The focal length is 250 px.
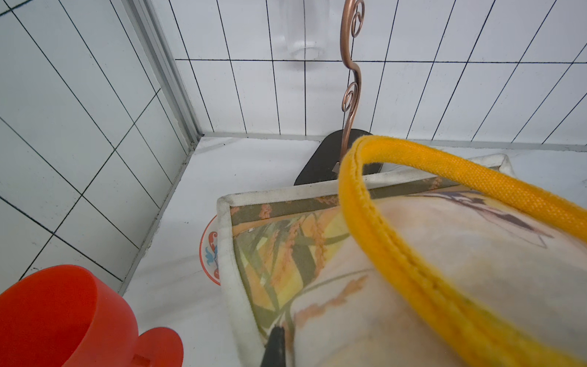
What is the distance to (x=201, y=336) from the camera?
0.947ft

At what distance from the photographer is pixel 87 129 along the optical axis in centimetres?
32.4

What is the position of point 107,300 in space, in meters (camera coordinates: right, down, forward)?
(-0.137, 0.081, 0.176)

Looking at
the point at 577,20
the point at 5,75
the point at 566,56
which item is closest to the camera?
the point at 5,75

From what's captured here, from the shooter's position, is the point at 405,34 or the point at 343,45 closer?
the point at 343,45

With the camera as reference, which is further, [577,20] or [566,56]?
[566,56]

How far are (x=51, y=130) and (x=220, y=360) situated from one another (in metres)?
0.312

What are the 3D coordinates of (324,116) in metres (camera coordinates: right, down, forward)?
(0.061, -0.123, 0.498)

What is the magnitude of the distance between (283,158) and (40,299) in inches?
14.34

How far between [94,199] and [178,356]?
0.736 ft

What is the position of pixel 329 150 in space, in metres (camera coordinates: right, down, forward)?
(0.066, -0.054, 0.453)

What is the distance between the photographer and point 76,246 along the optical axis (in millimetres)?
307

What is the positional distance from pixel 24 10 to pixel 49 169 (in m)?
0.149

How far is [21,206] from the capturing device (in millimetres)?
251

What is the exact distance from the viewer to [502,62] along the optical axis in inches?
15.86

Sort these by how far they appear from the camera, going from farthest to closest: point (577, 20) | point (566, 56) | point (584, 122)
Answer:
point (584, 122) > point (566, 56) > point (577, 20)

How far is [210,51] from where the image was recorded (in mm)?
439

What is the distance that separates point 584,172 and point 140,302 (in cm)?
72.4

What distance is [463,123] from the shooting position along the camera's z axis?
48.1 centimetres

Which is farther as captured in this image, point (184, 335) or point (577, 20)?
point (577, 20)

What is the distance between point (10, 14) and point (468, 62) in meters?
0.576

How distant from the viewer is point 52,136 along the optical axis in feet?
0.924

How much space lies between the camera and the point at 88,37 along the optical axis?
0.326 meters
